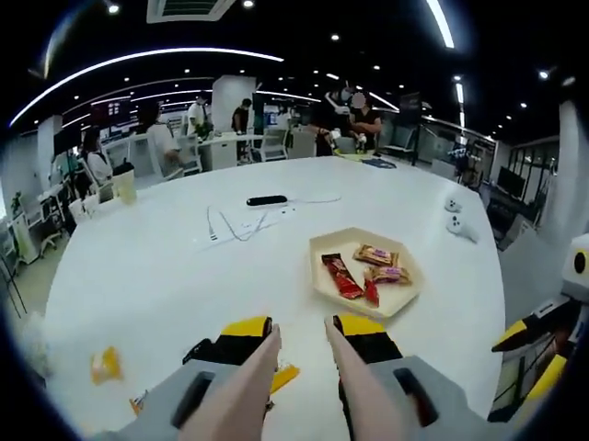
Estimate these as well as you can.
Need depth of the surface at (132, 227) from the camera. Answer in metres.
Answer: I'd estimate 0.388 m.
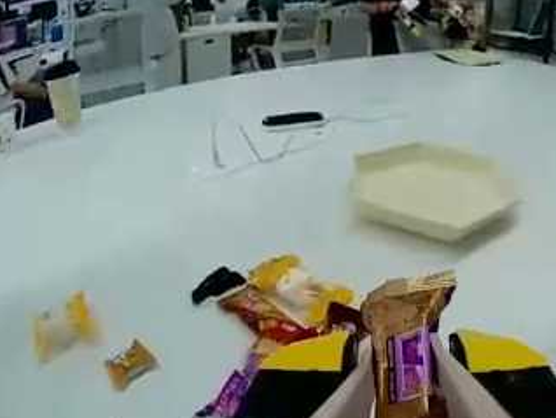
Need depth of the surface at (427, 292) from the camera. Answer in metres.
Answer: I'd estimate 0.110 m.
